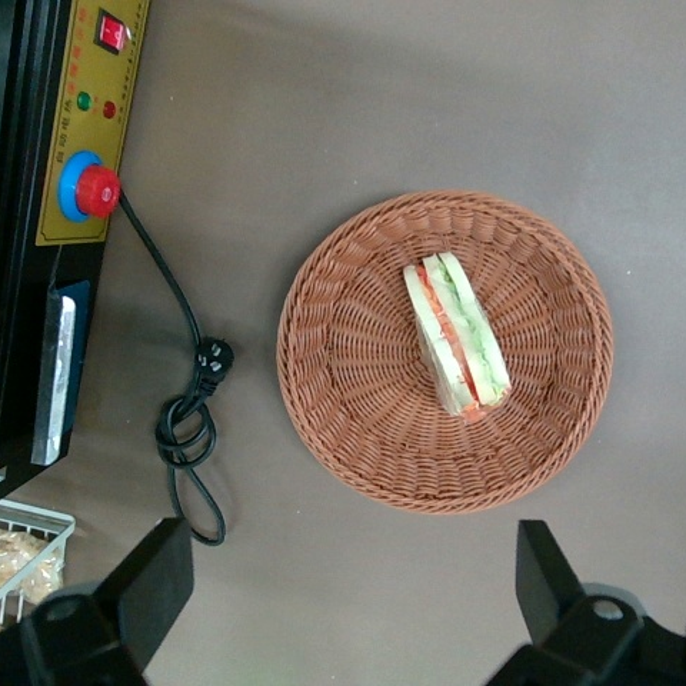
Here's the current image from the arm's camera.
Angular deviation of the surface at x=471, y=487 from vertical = 29 degrees
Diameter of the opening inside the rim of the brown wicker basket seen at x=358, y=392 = 27.5 cm
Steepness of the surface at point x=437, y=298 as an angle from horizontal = 46 degrees
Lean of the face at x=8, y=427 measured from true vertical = 2 degrees
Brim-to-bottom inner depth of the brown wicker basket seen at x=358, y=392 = 4.4 cm
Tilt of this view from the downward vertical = 15 degrees
